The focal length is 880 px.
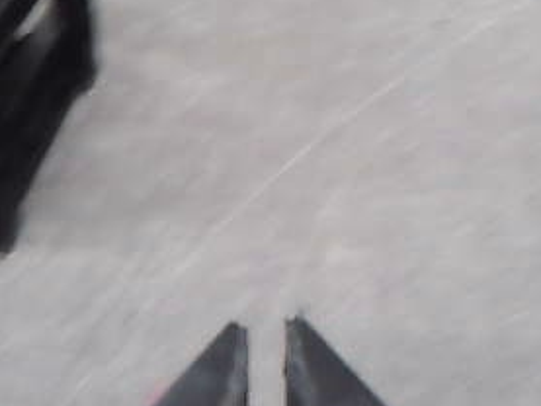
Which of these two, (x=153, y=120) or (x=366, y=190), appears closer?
(x=366, y=190)

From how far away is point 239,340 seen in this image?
4.65 inches

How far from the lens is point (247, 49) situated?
0.404m

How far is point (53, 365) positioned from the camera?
0.258 m

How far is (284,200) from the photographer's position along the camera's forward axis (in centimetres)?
32.0

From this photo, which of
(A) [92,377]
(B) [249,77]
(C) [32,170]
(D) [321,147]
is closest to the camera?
(A) [92,377]

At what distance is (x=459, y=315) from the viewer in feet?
0.916

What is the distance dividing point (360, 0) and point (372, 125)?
0.115m

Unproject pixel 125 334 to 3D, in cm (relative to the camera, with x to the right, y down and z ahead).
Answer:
(-4.3, 3.9, 26.8)

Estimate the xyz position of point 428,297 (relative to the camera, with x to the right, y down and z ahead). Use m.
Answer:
(0.050, 0.030, 0.284)

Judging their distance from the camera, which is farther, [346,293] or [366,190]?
[366,190]

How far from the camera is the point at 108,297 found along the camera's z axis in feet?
0.916

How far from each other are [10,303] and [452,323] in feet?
0.448

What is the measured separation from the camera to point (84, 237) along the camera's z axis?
301 mm

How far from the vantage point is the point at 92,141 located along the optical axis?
34.4 cm

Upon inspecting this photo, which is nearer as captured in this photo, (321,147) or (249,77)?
(321,147)

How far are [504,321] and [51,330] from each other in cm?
13.9

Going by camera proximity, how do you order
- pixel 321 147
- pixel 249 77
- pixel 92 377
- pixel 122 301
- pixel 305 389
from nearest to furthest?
pixel 305 389, pixel 92 377, pixel 122 301, pixel 321 147, pixel 249 77

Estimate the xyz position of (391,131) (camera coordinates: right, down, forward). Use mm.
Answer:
(49, -29, 355)

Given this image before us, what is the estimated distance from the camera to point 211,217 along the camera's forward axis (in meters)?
0.311

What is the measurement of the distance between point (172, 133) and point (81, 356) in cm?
11.5

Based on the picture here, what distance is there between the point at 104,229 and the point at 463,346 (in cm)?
12.5
